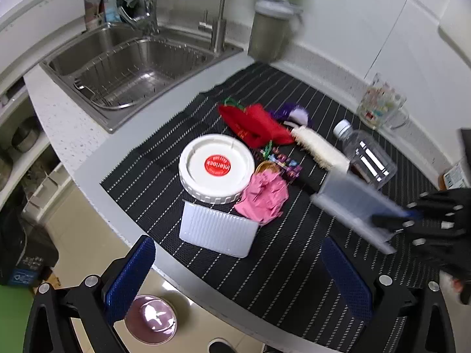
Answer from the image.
[request] Who's closer to the camera, the crumpled pink paper located at (264, 197) or the ribbed white container located at (218, 229)?
[reply] the ribbed white container
[request] For the black striped mat located at (289, 274) and the round white lid located at (216, 168), whose distance to the camera is larger?
[reply] the round white lid
[request] If I'm looking through this camera, how far away is the bench located at (84, 170), in centimeters? No need to be exact.
[reply] 23 centimeters
[request] Estimate the physical length of the ribbed white container located at (218, 229) from the picture. Give it in centimeters. No need to be exact.
[reply] 7 centimeters
